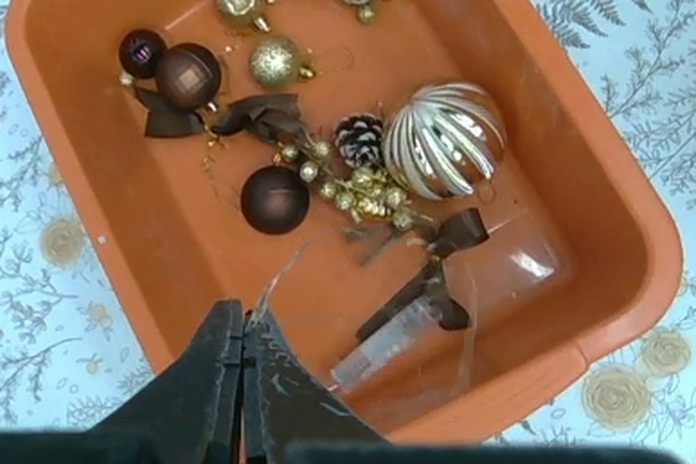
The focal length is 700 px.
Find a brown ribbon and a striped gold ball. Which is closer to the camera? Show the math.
Brown ribbon: at (454, 317), depth ≈ 45.7 cm
Striped gold ball: at (443, 139), depth ≈ 41.2 cm
Comparison: 41.2 < 45.7
Closer: striped gold ball
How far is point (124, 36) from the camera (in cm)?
52.2
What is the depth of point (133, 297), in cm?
41.9
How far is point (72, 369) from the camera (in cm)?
54.5
